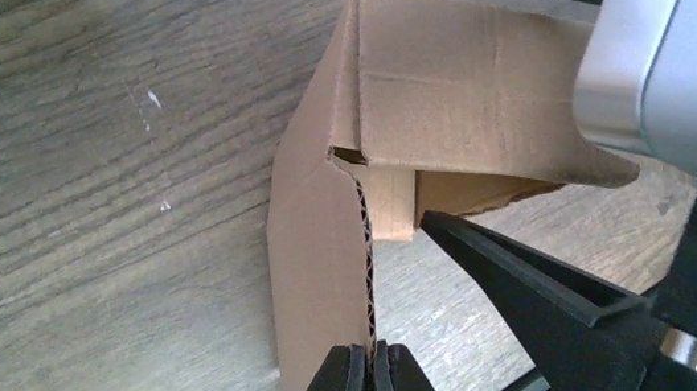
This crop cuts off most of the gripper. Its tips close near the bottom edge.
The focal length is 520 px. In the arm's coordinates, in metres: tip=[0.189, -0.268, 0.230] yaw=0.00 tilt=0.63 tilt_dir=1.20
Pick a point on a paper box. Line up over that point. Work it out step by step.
Paper box: at (435, 107)
Spot straight below the gripper: (274, 297)
Offset right in the picture ≈ 0.025 m
Offset up in the picture ≈ 0.060 m
Picture right, in the arm's axes = (cos(yaw), sin(yaw)) = (cos(0.00), sin(0.00)) = (1.000, 0.000)
Picture up, in the arm's axes = (-sin(yaw), cos(yaw)) = (0.000, 1.000)
Move = offset right * picture right + offset up * picture up = 0.025 * (1.000, 0.000) + 0.060 * (0.000, 1.000) = (0.025, 0.060) m
New position = tip + move = (0.189, -0.268) + (0.025, 0.060) = (0.214, -0.208) m
Distance to move = sqrt(0.025^2 + 0.060^2) = 0.065 m
Lined up to begin with (within 0.02 m)? 0.065 >= 0.02, so no
